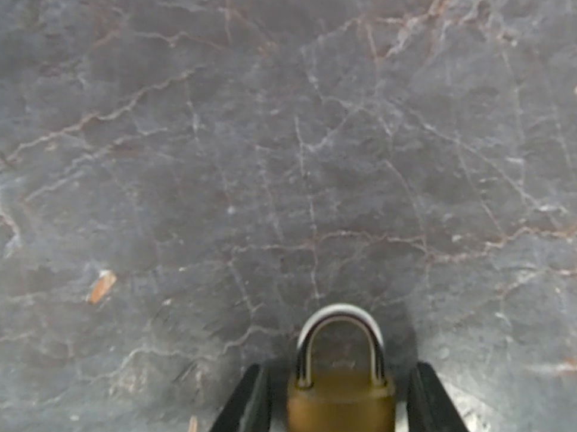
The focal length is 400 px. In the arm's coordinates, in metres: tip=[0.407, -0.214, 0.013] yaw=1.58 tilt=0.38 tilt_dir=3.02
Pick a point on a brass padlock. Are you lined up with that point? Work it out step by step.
Brass padlock: at (343, 405)
Spot straight below the gripper: (332, 392)
Gap right in the image ≈ 0.002 m
Gap up in the image ≈ 0.001 m
Image right, in the arm's axes = (cos(yaw), sin(yaw)) = (cos(1.58), sin(1.58)) = (-0.009, 1.000)
Image up, in the arm's axes = (-sin(yaw), cos(yaw)) = (-1.000, -0.009)
Move = gap right × image right + gap up × image up = 0.002 × (-0.009, 1.000) + 0.001 × (-1.000, -0.009) = (-0.001, 0.002) m
Target = tip + move = (0.407, -0.214) + (-0.001, 0.002) = (0.406, -0.212) m
Length of the move = √((-0.001)² + 0.002²) = 0.002 m
Lined up (within 0.02 m)? 0.002 < 0.02, so yes
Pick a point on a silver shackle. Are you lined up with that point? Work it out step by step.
Silver shackle: at (335, 313)
Spot straight below the gripper: (332, 392)
Gap right in the image ≈ 0.001 m
Gap up in the image ≈ 0.016 m
Image right, in the arm's axes = (cos(yaw), sin(yaw)) = (cos(1.58), sin(1.58)) = (-0.009, 1.000)
Image up, in the arm's axes = (-sin(yaw), cos(yaw)) = (-1.000, -0.009)
Move = gap right × image right + gap up × image up = 0.001 × (-0.009, 1.000) + 0.016 × (-1.000, -0.009) = (-0.016, 0.001) m
Target = tip + move = (0.407, -0.214) + (-0.016, 0.001) = (0.391, -0.213) m
Length of the move = √((-0.016)² + 0.001²) = 0.016 m
Lined up (within 0.02 m)? 0.016 < 0.02, so yes
